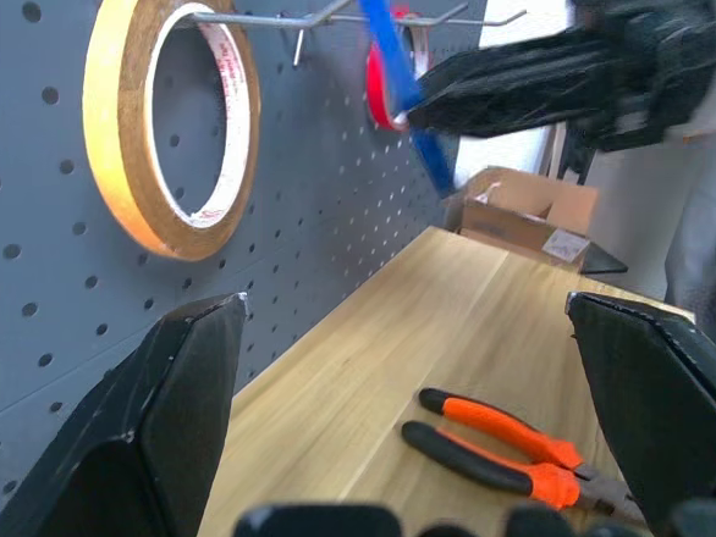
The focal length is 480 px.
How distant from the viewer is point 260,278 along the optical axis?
309 mm

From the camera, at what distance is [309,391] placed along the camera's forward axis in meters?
0.335

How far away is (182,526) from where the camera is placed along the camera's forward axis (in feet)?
0.227

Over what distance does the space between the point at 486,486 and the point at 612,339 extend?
22.7 cm

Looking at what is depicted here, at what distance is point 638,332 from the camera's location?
8.0 cm

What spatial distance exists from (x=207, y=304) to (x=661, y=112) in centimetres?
16.5

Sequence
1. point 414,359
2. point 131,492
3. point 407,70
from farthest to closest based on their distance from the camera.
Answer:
point 414,359, point 407,70, point 131,492

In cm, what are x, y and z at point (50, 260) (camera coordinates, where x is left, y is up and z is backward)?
(11.5, 0.3, -18.2)

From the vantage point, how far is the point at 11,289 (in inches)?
6.79

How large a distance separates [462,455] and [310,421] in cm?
9.7

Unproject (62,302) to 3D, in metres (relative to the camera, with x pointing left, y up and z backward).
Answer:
(0.117, -0.013, -0.192)

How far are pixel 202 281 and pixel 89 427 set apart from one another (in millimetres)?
205

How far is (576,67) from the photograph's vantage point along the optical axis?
0.515 feet

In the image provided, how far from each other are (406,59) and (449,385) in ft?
0.820

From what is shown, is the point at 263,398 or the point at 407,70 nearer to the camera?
the point at 407,70

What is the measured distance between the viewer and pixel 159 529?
0.066 meters

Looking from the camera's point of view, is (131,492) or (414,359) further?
(414,359)

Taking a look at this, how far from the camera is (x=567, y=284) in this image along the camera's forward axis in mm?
506

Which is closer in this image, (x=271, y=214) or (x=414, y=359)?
(x=271, y=214)

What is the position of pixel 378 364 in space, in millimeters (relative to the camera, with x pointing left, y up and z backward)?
(-16, -73, -366)

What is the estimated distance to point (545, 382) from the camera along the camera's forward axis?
36.6cm

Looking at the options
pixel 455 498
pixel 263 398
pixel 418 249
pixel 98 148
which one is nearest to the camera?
pixel 98 148

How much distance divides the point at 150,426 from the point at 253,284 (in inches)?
9.68
